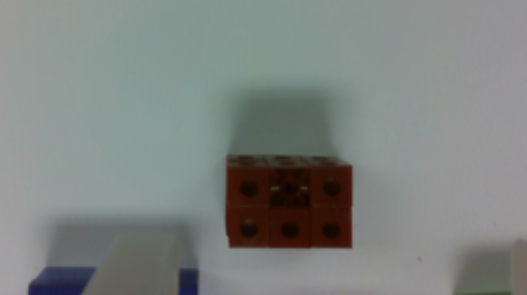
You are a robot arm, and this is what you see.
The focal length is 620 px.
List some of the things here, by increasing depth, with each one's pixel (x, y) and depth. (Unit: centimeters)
- brown block: [247, 182]; 28.5 cm
- brown block: [330, 226]; 28.5 cm
- brown block: [330, 180]; 28.5 cm
- brown block: [287, 226]; 28.5 cm
- brown block: [289, 188]; 28.7 cm
- brown block: [245, 226]; 28.7 cm

